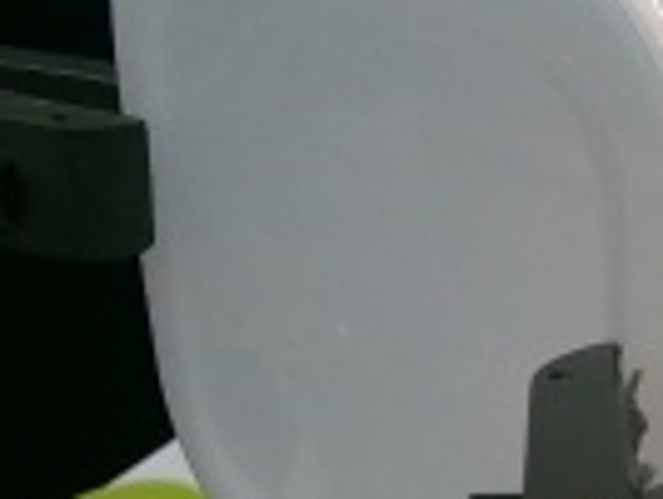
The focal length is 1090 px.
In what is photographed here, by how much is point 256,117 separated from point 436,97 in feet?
0.164

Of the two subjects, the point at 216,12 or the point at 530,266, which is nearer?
the point at 530,266

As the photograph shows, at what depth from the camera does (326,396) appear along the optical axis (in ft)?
0.588

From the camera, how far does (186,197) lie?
0.197 meters

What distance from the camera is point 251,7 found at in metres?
0.169

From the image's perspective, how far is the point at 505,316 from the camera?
5.13 inches

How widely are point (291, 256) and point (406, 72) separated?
0.163ft

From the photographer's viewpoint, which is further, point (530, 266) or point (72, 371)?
point (72, 371)

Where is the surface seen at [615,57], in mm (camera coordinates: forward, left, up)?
(96, -25, 17)

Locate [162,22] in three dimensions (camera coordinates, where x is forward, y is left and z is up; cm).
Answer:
(19.0, 2.5, 3.6)

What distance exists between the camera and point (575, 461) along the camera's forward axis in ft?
0.263

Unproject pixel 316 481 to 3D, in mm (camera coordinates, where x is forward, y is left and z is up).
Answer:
(186, 2, -39)

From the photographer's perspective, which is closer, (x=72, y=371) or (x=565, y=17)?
(x=565, y=17)

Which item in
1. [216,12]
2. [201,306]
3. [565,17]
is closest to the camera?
[565,17]

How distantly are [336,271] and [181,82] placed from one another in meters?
0.043

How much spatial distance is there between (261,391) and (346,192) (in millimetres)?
49

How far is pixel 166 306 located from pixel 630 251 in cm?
12.5

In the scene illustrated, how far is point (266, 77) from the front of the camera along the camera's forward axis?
0.172m

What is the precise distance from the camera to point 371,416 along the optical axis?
0.170 meters

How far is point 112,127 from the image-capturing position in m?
0.190

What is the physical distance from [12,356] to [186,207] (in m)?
1.084

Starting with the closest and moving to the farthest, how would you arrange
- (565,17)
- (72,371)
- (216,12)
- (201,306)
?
(565,17), (216,12), (201,306), (72,371)

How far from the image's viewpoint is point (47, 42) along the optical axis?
3.868 ft
